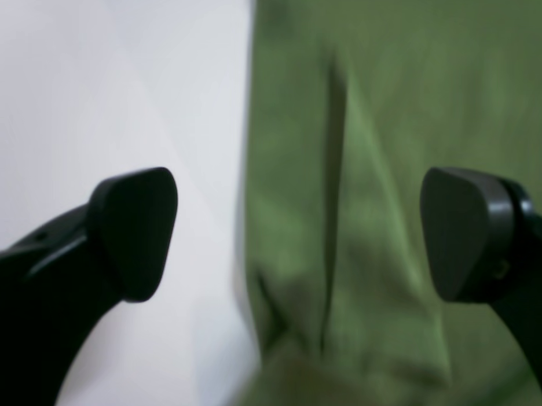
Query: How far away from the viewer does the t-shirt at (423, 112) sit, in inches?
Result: 7.3
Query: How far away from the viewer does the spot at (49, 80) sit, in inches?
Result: 10.2
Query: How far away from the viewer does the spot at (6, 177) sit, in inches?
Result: 10.5
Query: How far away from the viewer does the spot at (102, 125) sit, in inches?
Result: 9.5
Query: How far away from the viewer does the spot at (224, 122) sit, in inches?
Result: 8.6
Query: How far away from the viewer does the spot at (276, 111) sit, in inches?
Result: 8.3
